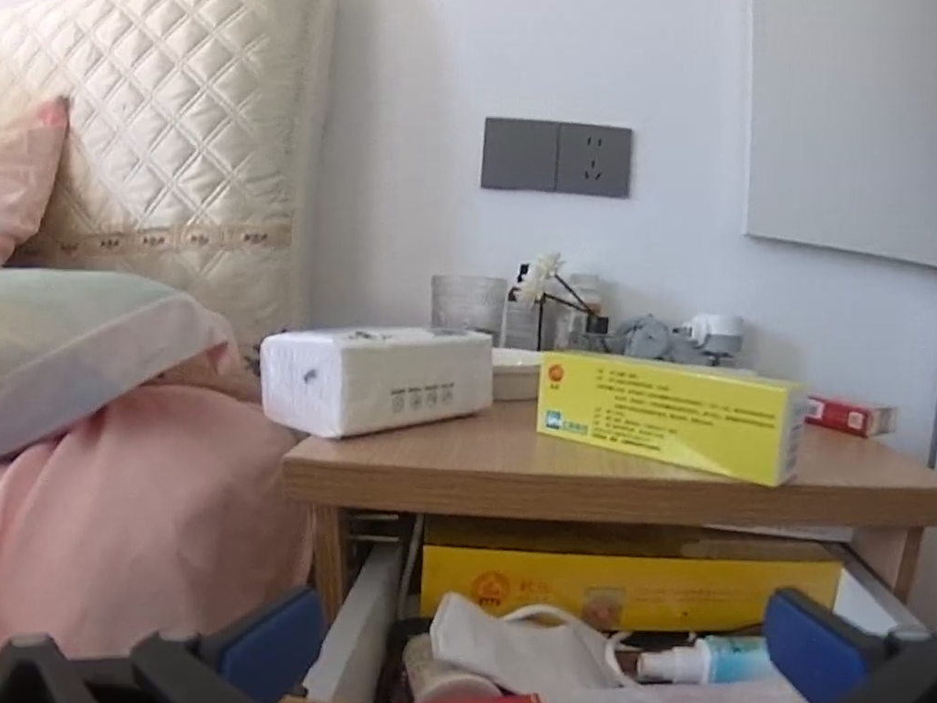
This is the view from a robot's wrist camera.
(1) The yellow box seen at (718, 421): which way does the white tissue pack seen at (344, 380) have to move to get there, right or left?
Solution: right
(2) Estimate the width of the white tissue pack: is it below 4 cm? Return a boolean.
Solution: false
